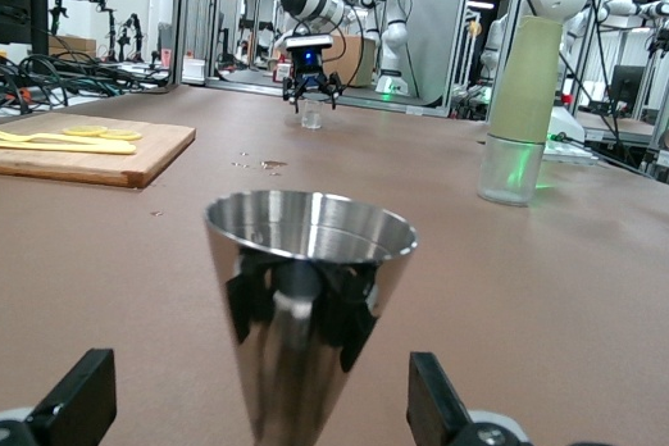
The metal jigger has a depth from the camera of 13 cm.
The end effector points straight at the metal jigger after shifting 1 cm right and 4 cm up.
